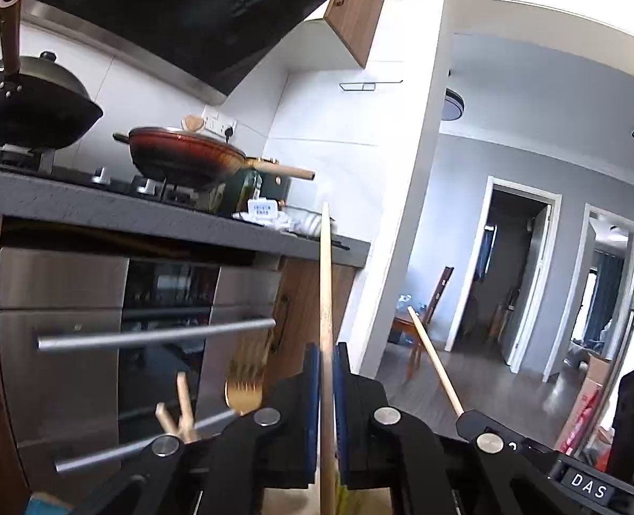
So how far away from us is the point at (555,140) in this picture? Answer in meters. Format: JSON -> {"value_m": 2.787}
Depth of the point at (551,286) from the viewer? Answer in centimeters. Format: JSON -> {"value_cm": 291.6}
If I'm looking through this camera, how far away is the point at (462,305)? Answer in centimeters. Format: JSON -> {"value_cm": 333.5}
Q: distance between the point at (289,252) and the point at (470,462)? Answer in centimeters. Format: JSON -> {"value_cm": 66.4}
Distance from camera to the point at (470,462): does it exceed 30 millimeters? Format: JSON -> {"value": true}
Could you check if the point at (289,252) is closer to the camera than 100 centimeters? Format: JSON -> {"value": true}
